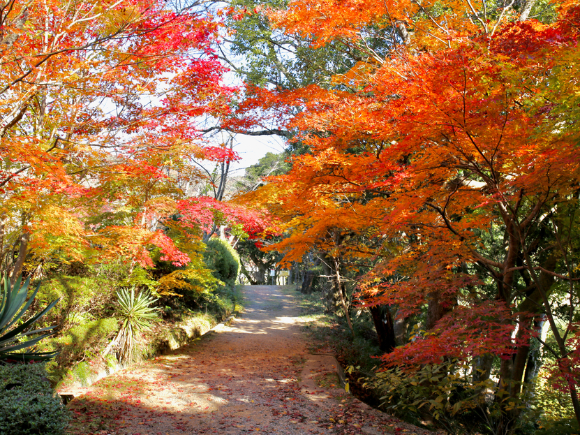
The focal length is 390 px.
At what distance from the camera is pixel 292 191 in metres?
8.87

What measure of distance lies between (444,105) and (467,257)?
2232mm

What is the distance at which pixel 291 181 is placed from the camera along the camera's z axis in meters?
7.75

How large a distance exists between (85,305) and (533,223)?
26.4 feet

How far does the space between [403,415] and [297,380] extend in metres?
2.02

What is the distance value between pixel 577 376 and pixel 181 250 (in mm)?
7713

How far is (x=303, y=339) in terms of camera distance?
39.5 ft

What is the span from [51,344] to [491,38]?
7.72 meters

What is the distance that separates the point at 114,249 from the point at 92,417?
3.17 m

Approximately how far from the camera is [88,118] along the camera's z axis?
7112 millimetres

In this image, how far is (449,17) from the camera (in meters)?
7.70

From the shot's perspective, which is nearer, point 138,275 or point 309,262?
point 138,275

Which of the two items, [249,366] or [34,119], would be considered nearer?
[34,119]

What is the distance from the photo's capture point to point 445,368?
514 cm

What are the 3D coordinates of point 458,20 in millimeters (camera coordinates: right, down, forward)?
(3267, -3827, 7698)

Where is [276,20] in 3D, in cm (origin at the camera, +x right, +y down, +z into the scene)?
(-34, -498, 989)

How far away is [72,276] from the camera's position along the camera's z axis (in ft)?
24.4

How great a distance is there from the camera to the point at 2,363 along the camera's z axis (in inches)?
150

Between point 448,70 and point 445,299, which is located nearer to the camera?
point 448,70

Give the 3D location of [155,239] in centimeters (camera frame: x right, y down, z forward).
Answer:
(-253, 42, 729)

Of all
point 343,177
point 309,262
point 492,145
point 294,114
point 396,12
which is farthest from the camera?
point 309,262

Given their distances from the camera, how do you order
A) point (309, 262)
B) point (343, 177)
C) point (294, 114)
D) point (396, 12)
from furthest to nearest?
point (309, 262)
point (294, 114)
point (396, 12)
point (343, 177)

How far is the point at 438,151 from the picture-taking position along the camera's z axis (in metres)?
4.74
